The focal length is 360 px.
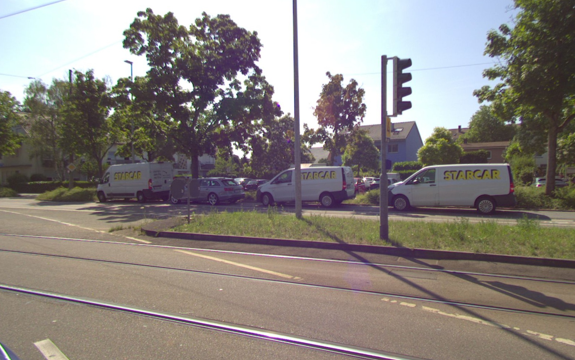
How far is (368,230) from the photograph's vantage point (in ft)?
26.3

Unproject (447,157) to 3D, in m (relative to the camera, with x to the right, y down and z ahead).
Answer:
(17.12, -2.34, 38.35)

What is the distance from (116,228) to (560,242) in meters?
11.0

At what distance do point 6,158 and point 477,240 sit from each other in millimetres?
50601

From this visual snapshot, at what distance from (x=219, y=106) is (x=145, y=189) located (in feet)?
22.3

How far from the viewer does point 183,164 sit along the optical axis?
64.3 metres

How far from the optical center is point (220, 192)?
19555 millimetres

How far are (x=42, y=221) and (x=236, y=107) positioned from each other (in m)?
12.2

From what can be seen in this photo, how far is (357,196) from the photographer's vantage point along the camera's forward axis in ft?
63.2

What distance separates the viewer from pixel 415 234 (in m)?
7.44

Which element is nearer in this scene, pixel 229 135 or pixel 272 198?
pixel 272 198

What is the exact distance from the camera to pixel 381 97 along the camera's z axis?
282 inches

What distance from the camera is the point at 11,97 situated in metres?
43.6

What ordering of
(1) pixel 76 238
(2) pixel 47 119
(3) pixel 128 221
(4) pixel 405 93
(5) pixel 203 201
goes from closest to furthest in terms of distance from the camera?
(4) pixel 405 93, (1) pixel 76 238, (3) pixel 128 221, (5) pixel 203 201, (2) pixel 47 119

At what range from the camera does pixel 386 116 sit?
7.09 metres

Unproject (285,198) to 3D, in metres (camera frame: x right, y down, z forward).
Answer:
(-0.10, 0.90, 17.95)

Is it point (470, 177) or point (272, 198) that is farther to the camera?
point (272, 198)

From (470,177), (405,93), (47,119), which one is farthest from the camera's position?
(47,119)

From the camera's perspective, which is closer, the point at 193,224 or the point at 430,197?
the point at 193,224

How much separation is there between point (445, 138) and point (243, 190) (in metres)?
28.1

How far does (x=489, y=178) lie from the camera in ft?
44.3

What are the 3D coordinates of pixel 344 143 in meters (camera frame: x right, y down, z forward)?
(3.04, -1.92, 19.36)

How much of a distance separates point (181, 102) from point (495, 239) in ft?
70.7
